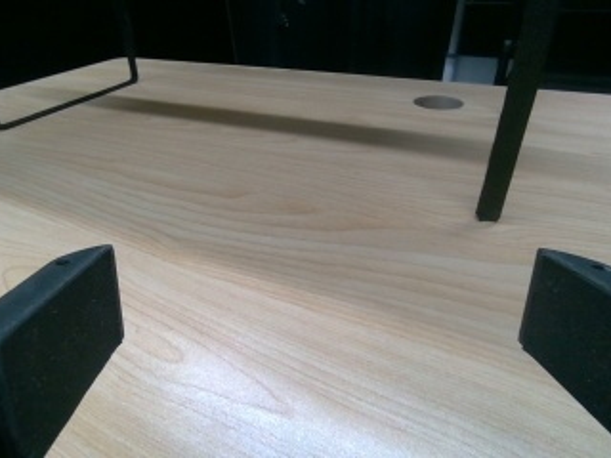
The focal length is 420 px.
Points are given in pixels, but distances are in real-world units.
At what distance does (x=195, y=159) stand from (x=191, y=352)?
0.268m

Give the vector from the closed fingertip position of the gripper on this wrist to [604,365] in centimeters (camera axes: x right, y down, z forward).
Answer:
(5.1, 1.8, -3.6)

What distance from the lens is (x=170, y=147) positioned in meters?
0.473

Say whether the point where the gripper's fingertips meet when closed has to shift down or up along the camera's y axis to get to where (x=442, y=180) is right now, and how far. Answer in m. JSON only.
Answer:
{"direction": "up", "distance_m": 0.053}

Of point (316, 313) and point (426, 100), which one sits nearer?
point (316, 313)

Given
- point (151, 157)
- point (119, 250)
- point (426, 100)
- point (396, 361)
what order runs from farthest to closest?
point (426, 100) > point (151, 157) > point (119, 250) > point (396, 361)

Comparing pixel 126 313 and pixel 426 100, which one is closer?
pixel 126 313

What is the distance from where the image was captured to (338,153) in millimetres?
457

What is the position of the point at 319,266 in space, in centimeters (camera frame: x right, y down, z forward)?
(1.0, 2.6, 29.1)

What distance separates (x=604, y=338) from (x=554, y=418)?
15.1 centimetres

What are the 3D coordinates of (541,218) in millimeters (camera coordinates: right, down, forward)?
(192, -9, 348)

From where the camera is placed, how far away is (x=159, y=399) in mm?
200

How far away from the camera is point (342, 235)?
32.3 cm

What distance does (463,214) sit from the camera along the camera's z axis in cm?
34.9

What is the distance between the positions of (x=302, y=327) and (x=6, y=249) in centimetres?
24.1

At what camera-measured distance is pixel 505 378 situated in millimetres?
215

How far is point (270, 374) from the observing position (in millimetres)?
214

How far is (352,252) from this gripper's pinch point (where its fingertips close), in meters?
0.194

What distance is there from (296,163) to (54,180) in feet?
0.813

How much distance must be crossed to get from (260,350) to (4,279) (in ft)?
0.636

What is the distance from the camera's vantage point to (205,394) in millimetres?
204

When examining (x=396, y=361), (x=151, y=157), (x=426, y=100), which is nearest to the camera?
(x=396, y=361)

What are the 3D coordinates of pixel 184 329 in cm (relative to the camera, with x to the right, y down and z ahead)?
(-7.1, 5.9, 24.0)

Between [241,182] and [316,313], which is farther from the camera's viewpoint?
[241,182]

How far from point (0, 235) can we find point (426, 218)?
1.136ft

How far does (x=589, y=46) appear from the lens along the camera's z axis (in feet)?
4.444

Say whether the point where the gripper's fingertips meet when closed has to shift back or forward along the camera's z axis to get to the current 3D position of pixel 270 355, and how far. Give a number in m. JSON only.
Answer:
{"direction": "forward", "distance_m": 0.112}
